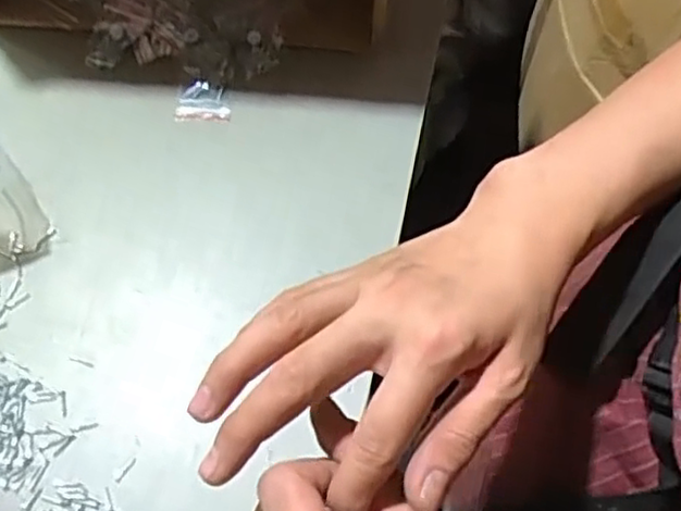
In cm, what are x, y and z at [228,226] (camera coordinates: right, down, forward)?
(-7.5, -1.9, 48.5)

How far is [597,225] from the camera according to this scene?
1.060 feet

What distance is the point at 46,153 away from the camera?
1.682ft

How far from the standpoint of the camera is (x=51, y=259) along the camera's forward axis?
1.560 ft

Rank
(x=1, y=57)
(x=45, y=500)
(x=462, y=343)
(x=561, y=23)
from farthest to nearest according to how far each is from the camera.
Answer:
1. (x=561, y=23)
2. (x=1, y=57)
3. (x=45, y=500)
4. (x=462, y=343)

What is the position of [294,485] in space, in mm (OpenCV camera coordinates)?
(-18, 91, 287)

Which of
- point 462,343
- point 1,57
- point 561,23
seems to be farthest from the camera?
point 561,23

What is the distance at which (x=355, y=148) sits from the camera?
1.704 feet

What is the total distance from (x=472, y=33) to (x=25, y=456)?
35.59 inches

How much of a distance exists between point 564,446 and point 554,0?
1.486ft

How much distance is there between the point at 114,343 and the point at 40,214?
0.363 feet

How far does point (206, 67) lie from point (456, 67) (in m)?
0.695

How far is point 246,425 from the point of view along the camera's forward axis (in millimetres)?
284

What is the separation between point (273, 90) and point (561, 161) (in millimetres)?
273

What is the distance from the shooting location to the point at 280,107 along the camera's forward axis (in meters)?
0.531

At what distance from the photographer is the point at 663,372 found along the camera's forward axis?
36.3cm

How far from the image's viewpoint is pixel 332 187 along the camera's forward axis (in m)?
0.505

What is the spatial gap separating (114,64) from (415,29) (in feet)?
0.758

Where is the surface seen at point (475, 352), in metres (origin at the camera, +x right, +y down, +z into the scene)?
(0.053, 0.038, 0.286)

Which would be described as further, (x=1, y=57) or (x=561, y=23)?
(x=561, y=23)

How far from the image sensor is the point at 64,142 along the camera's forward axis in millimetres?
518

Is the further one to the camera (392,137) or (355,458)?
(392,137)

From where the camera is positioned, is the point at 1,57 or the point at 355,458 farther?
the point at 1,57
